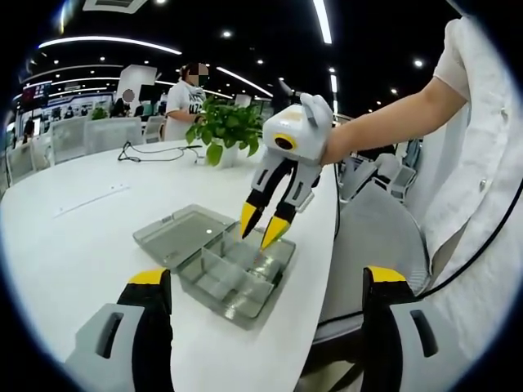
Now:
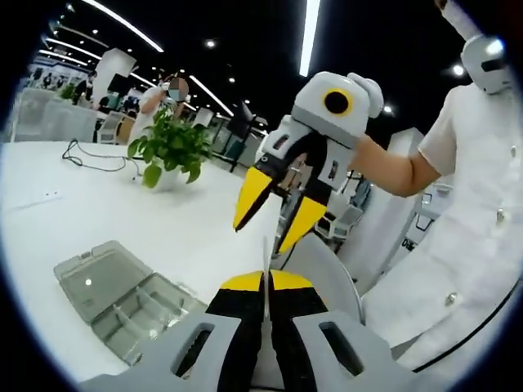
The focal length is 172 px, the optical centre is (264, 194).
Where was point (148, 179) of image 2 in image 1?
[210, 158]
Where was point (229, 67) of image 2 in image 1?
[252, 50]
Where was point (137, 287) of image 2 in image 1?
[224, 232]
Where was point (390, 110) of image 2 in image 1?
[421, 64]
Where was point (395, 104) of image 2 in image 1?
[424, 59]
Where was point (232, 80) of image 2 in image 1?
[260, 62]
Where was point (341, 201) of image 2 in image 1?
[393, 163]
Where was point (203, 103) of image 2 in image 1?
[238, 89]
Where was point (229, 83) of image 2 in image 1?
[258, 65]
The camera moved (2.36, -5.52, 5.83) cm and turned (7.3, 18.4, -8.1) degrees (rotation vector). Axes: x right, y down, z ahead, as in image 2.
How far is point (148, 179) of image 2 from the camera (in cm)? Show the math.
Same point in image 1: (210, 158)
Lens distortion: too large to triangulate
Depth ≈ 51.8 cm
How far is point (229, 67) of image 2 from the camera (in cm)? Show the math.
Same point in image 1: (252, 50)
Lens distortion: too large to triangulate
Depth ≈ 333.5 cm
